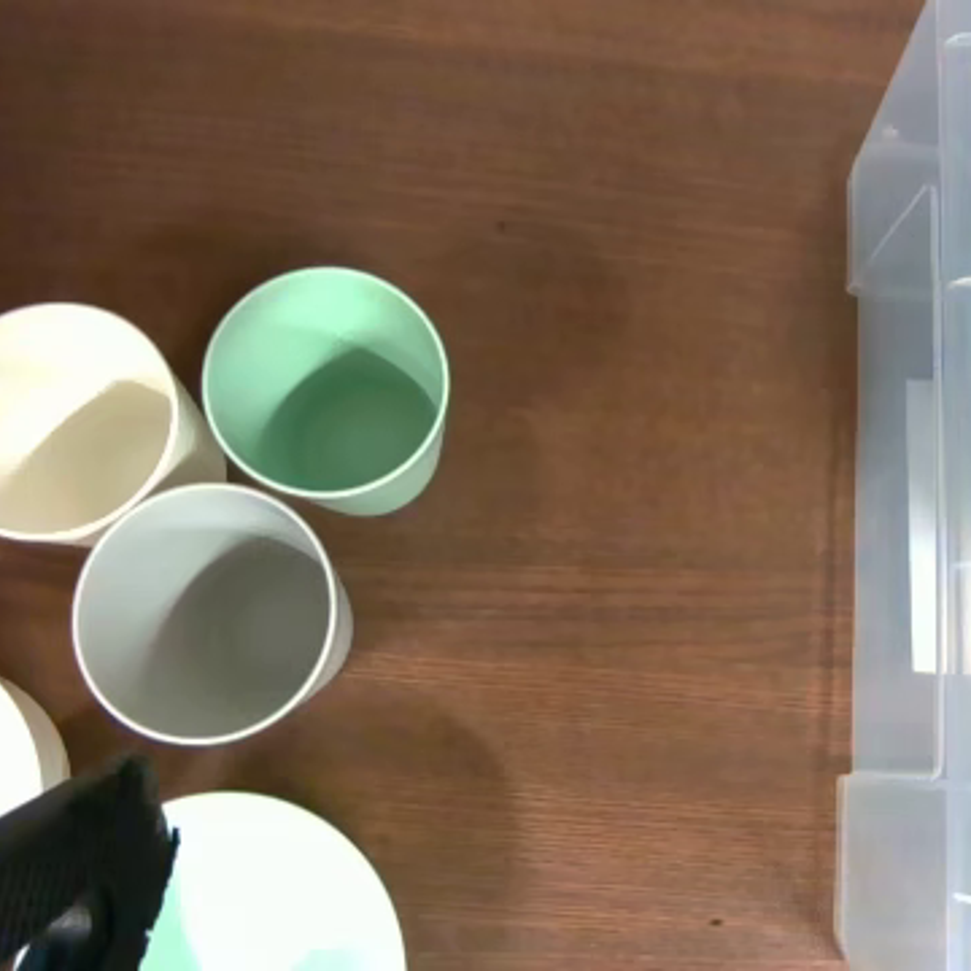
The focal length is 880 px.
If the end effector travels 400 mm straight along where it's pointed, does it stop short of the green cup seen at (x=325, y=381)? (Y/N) N
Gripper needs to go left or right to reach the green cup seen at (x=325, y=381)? left
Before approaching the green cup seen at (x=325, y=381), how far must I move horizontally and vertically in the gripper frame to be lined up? left by 107 mm, down by 43 mm
